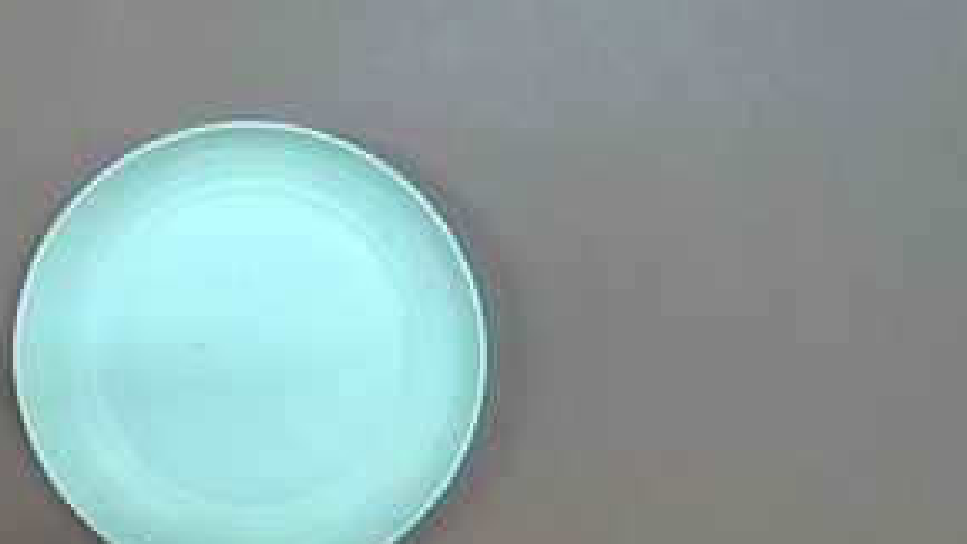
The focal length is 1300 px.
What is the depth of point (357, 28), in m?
0.620
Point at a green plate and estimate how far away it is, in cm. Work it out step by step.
Pixel: (253, 340)
Edges: (15, 354), (485, 354)
Size in the image = 485 − 15 = 470 px
True size ≈ 22.5 cm
Distance = focal length × true size / size in the image = 1300 × 22.5 / 470 = 62.2 cm
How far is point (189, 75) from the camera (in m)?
0.622
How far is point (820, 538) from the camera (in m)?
0.655
